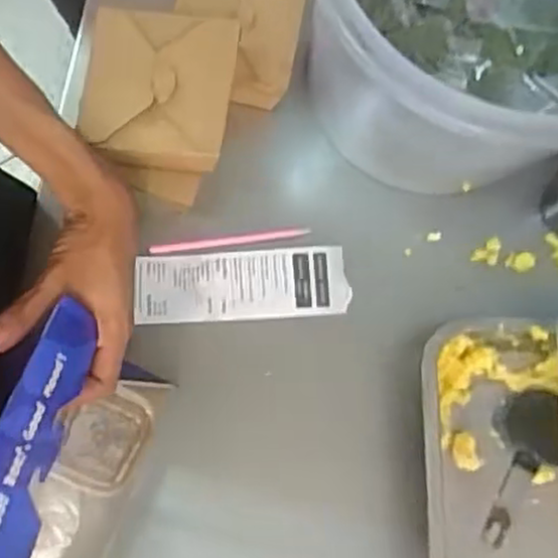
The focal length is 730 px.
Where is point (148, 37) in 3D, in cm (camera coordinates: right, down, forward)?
(-9.0, -16.5, 48.0)

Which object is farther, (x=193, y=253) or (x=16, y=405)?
(x=193, y=253)

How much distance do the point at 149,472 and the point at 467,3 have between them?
44.8 cm

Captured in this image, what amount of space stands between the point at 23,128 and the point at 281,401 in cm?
29.7

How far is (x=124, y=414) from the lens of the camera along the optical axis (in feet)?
1.765

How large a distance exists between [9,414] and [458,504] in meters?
0.357

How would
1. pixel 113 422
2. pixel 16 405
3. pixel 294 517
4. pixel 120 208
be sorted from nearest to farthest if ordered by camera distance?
pixel 16 405, pixel 120 208, pixel 113 422, pixel 294 517

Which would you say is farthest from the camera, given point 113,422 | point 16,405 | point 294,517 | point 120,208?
point 294,517

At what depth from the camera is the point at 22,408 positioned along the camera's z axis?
423 mm

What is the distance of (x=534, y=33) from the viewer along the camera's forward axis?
1.870 feet

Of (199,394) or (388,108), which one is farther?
(199,394)

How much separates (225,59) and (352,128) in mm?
143

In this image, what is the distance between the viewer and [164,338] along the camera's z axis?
23.24 inches

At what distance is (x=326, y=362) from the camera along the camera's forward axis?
1.960 ft

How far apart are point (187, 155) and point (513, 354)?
31.6 centimetres

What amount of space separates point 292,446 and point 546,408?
0.197 metres

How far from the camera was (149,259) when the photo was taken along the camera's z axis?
0.594m

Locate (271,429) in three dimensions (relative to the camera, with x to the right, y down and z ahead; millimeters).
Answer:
(-9, 121, 599)

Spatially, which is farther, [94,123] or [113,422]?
[113,422]

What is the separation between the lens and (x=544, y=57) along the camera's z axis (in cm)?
57.0

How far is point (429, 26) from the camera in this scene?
0.555 m

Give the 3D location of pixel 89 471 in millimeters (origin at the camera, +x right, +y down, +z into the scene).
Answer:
(-141, 141, 531)

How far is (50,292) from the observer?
17.56 inches
